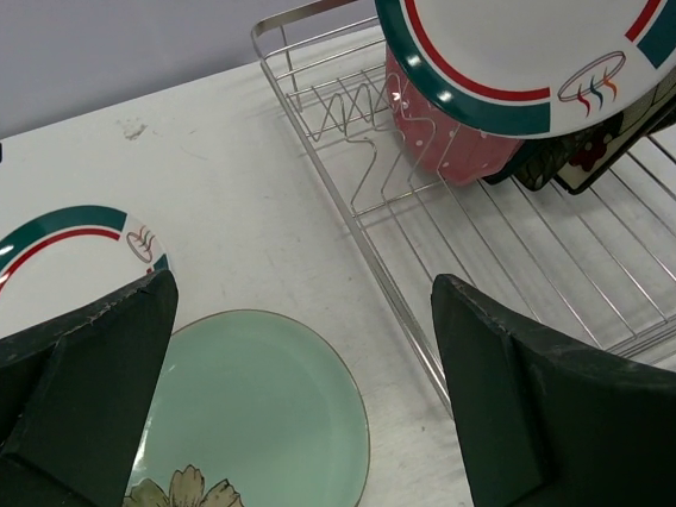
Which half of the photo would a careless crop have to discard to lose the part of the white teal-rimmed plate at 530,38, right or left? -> Right
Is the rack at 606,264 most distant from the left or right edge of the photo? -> Left
